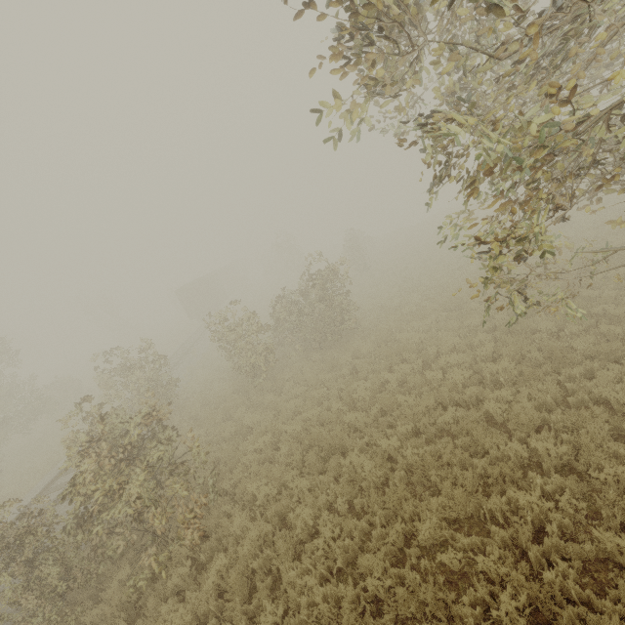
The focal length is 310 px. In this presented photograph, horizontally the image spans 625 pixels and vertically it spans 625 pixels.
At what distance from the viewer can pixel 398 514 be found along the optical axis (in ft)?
21.0

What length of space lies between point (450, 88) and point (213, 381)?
17.5 m

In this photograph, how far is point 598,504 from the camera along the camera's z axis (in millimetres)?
5246

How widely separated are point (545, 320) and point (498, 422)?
4423 mm

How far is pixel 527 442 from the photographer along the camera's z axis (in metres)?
6.96

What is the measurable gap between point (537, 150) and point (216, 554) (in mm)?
9566

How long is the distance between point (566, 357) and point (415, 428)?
14.5ft

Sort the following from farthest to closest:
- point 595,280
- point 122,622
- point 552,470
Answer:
point 595,280 → point 122,622 → point 552,470

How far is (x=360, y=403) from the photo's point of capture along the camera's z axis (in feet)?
33.3

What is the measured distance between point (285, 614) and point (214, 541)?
8.11 ft

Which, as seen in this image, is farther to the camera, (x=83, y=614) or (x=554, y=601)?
(x=83, y=614)

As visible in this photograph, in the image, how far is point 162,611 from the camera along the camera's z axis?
6.25m

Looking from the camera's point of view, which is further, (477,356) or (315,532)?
(477,356)

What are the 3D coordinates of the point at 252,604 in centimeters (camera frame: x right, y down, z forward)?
(-112, 546, 584)

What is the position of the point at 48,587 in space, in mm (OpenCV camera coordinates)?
(-5772, 6007, 6828)

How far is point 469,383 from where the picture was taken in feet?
30.1

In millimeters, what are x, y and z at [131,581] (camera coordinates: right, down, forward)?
(-4099, 6087, 7070)

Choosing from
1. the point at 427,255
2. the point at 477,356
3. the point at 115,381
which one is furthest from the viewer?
the point at 427,255

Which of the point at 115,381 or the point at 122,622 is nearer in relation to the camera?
the point at 122,622

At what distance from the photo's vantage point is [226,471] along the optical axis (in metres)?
9.93

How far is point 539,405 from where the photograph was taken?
7.54 meters

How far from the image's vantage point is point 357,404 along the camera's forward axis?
10055 mm

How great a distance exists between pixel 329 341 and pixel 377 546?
9910 mm
